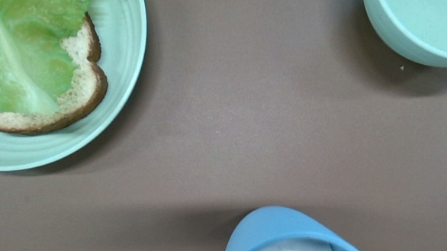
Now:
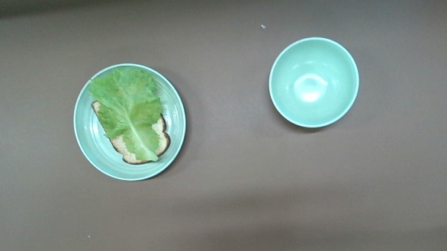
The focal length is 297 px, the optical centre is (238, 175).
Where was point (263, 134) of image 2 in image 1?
[320, 91]
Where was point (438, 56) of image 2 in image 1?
out of view
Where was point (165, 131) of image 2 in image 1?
[95, 60]
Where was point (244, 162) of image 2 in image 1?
[273, 150]
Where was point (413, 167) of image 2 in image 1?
out of view
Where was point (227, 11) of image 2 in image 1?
out of view
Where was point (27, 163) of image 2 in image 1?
out of view
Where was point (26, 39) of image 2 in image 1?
out of view
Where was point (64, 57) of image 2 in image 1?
out of view
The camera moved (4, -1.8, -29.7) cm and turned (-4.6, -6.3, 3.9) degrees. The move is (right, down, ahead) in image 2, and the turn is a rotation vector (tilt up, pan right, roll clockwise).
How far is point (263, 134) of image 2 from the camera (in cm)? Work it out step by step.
Match in image 1: (320, 91)
Lens distortion: small
Corrected for the turn = (320, 91) rotated by (4.6, 6.3, -3.9) degrees = (352, 54)
Parallax in x = 352 - 263 = 89 px
Pixels from centre = 352 - 238 = 114 px
Depth = (focal length * move right - pixels from centre * move ahead) / parallax = (297 * 4 - 114 * (-29.7)) / 89 = (1188 - (-3385.8)) / 89 = 4573.8 / 89 = 51.4 cm
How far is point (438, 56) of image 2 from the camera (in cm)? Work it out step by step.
Match in image 1: out of view, so can't triangulate
Depth ~ 47.9 cm
